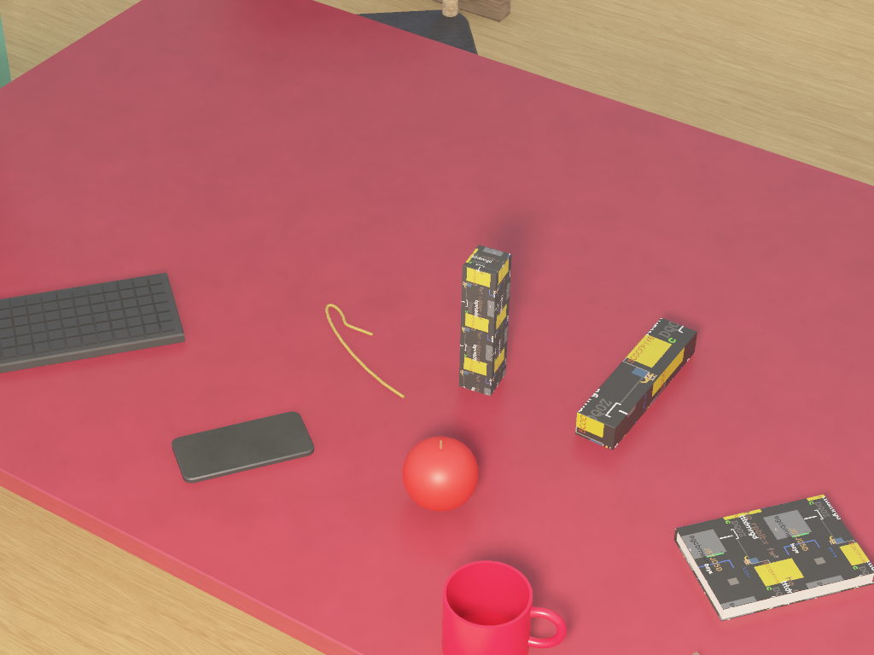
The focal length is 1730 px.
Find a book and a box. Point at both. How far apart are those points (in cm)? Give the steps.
Book: pixel (773, 557), depth ≈ 183.0 cm
Box: pixel (484, 319), depth ≈ 198.3 cm
Offset across the image ≈ 39.3 cm
Depth offset = 198.3 − 183.0 = 15.3 cm
Distance = √(offset across the image² + depth offset²) = √(39.3² + 15.3²) = 42.2 cm
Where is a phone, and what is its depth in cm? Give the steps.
Position in the image: (241, 447)
Edges: (178, 462), (306, 431)
Span in pixels = √((306 − 178)² + (462 − 431)²) = 132 px
Actual span ≈ 15.0 cm
Distance = focal length × actual span / span in pixels = 1730 × 15.0 / 132 = 196.6 cm
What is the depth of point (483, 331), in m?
1.99
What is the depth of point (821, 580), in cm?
180.6
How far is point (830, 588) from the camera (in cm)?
181.1
